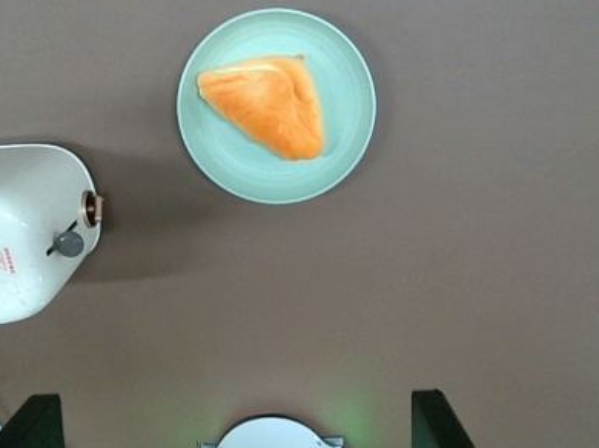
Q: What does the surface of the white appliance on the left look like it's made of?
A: It looks like glossy, painted metal or plastic.
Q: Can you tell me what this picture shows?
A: Seen from above, a golden-brown pastry sits on a pale green plate on a brownish-grey surface, with part of a glossy white appliance at the left and dark gripper fingers and a rounded white object along the bottom edge.
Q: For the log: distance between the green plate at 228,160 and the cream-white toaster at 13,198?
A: Approx. 0.216 metres.
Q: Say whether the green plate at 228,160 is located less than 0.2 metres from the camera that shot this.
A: No.
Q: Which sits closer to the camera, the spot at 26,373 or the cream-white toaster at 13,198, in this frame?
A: The cream-white toaster at 13,198.
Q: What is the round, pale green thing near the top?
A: A plate
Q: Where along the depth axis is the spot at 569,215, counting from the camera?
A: Approx. 0.667 metres.
